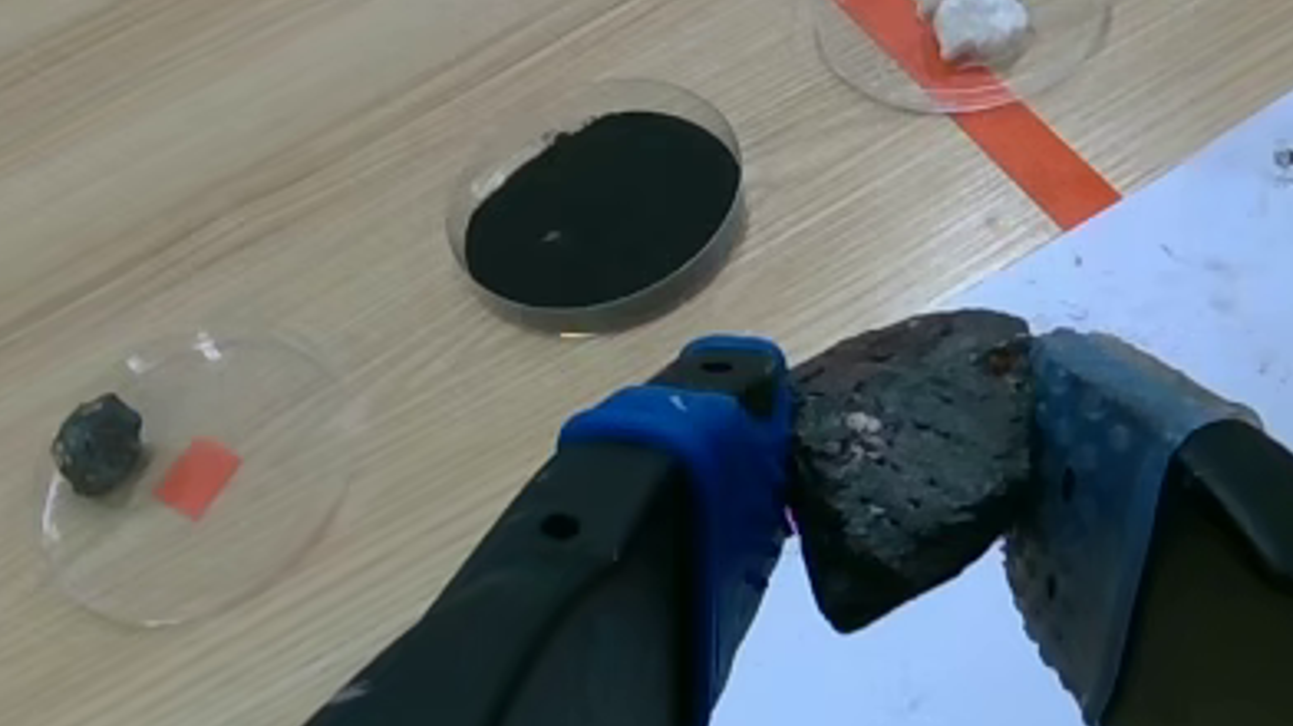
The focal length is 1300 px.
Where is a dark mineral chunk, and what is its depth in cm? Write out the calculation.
Pixel: (915, 410)
Endpoints: (912, 321), (912, 595)
Apparent span = 595 - 321 = 274 px
Actual span ~ 2.6 cm
Distance from the camera = focal length * actual span / apparent span = 1300 * 2.6 / 274 = 12.3 cm
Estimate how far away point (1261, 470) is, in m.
0.100
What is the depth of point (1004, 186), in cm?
36.8
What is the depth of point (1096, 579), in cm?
11.7
